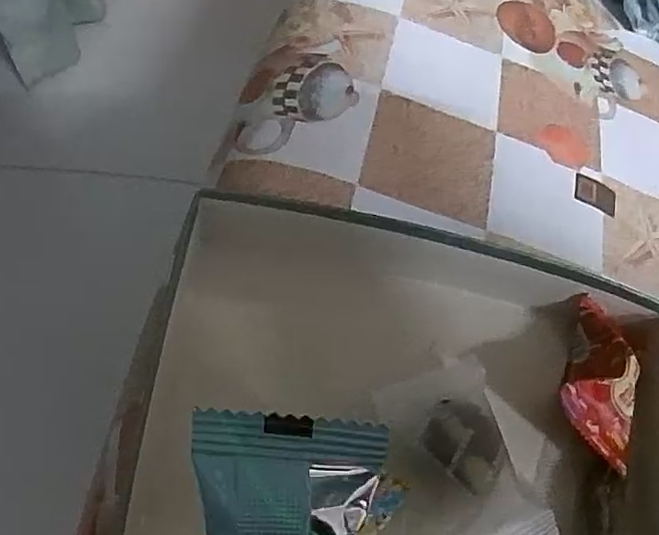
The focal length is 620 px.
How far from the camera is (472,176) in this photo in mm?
303

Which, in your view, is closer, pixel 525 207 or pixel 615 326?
pixel 615 326

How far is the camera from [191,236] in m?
0.224

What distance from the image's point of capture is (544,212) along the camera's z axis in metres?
0.301

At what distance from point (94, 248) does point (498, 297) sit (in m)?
0.766

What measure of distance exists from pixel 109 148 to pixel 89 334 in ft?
1.113

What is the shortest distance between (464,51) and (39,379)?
0.715 meters

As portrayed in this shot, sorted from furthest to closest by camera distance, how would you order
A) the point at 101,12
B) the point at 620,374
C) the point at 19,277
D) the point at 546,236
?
the point at 101,12, the point at 19,277, the point at 546,236, the point at 620,374

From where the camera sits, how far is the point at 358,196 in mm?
285

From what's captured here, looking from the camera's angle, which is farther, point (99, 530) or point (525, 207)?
point (525, 207)

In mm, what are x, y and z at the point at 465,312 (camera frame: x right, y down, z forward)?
(57, 17, 256)

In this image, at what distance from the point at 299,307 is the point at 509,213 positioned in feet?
0.399

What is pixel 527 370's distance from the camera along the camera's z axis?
9.78 inches

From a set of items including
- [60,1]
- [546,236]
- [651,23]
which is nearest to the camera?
[546,236]

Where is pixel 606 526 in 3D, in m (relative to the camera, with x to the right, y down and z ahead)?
(0.116, 0.098, 0.219)

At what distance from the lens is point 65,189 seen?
0.943 m

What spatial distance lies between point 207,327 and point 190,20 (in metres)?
1.085

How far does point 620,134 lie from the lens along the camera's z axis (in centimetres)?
34.0

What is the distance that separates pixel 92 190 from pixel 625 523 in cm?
91.2

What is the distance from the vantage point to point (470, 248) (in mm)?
243

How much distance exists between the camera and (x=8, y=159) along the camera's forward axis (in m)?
0.967

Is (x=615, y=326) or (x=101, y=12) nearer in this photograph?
(x=615, y=326)

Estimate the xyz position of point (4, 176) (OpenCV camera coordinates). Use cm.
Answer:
(-53.8, -18.7, 94.9)
